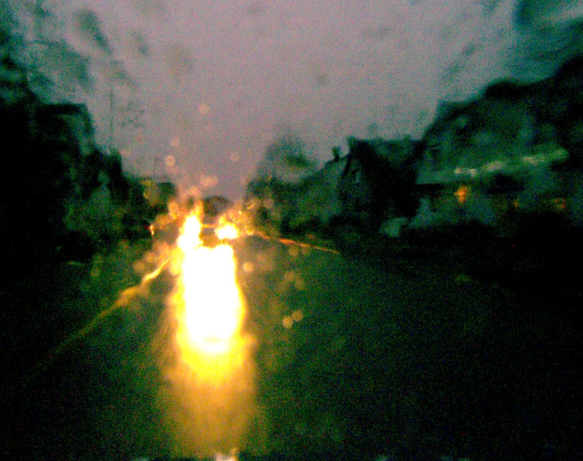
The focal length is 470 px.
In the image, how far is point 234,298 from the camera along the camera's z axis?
875 cm

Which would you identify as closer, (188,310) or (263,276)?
(188,310)

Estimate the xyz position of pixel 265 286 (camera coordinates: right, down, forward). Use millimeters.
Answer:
(-616, 1230, 10217)

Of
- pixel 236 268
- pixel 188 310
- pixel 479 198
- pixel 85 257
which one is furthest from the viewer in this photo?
pixel 479 198

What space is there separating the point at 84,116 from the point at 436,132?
24646 mm

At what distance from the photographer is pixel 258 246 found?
22805mm

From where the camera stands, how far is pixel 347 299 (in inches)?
336

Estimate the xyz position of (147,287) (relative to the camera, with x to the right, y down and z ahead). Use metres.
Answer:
(-3.57, 1.41, 11.01)

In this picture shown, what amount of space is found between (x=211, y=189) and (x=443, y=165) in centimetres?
1638

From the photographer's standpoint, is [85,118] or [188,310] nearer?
[188,310]

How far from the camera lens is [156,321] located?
7345 mm

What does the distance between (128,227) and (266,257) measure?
44.1ft

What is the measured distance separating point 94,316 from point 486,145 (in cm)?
2564

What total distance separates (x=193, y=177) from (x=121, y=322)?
659 inches

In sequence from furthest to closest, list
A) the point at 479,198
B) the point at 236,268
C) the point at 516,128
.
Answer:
the point at 479,198, the point at 516,128, the point at 236,268

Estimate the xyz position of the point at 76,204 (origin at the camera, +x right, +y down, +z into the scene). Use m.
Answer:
(-14.13, -1.69, 28.72)

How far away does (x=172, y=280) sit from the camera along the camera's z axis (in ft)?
40.9

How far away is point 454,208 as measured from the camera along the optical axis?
30929mm

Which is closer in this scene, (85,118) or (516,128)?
(516,128)

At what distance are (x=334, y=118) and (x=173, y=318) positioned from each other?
17.7 meters

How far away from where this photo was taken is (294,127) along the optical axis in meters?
45.5

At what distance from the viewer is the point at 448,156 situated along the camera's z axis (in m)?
31.4

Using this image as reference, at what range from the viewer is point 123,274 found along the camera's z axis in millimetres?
13104
